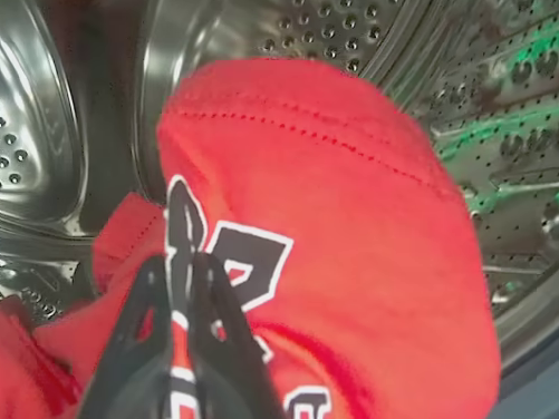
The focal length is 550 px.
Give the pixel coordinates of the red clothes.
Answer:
[358,239]

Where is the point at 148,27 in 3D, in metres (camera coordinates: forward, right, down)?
(0.362, -0.088, -0.124)

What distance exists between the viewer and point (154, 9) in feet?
1.172

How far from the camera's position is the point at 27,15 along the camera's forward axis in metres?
0.348

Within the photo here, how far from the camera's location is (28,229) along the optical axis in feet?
1.373

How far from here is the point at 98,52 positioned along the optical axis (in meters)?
0.368

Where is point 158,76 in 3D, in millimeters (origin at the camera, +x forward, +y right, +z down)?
(379, -85, -94)

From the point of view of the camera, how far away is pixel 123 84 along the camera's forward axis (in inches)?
14.93

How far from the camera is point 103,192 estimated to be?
1.378 feet

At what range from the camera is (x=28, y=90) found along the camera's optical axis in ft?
1.237

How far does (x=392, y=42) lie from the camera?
1.320 ft

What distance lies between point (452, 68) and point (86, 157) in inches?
10.37
